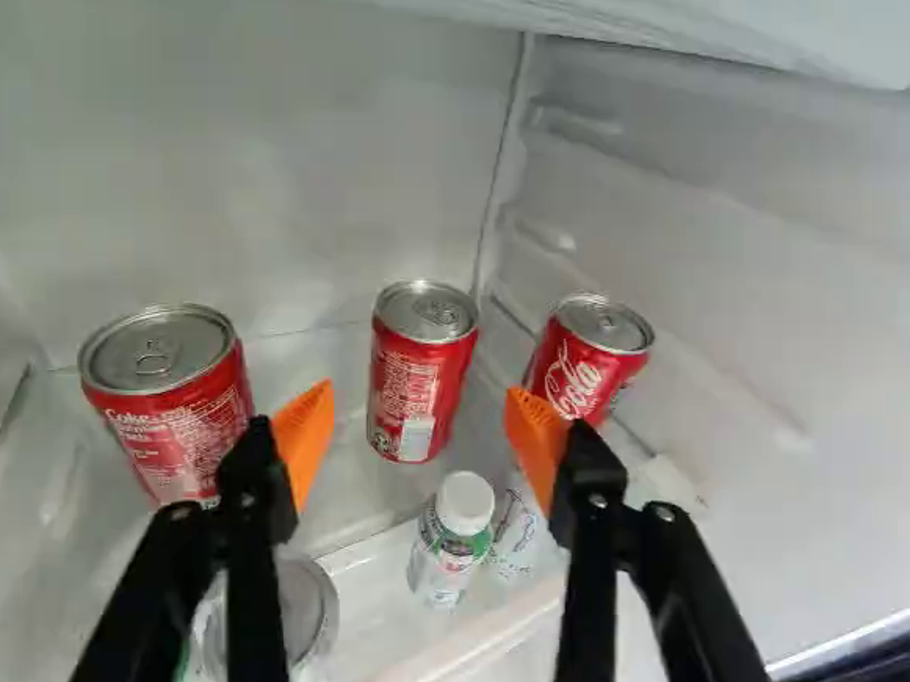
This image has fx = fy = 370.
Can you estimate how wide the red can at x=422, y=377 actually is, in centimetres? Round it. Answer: 5 cm
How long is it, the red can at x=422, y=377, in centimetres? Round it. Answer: 11 cm
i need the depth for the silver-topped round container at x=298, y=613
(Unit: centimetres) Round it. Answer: 18 cm
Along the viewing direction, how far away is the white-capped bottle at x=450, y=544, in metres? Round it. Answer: 0.26 m
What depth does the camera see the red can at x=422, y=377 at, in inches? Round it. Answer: 7 in
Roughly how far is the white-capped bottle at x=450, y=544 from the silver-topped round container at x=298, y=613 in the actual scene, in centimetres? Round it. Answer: 11 cm
